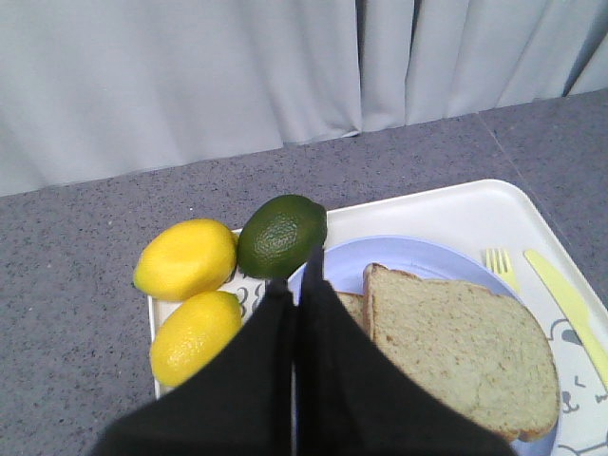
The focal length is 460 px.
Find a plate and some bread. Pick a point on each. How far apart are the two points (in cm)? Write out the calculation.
Plate: at (429, 260), depth ≈ 43.3 cm
Bread: at (467, 342), depth ≈ 33.4 cm
Difference in the image plane ≈ 4.6 cm
Depth difference = 43.3 − 33.4 = 9.9 cm
Total distance = √(difference in the image plane² + depth difference²) = √(4.6² + 9.9²) = 10.9 cm
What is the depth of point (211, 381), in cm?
7.2
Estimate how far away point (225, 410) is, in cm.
6.3
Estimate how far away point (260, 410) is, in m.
0.06
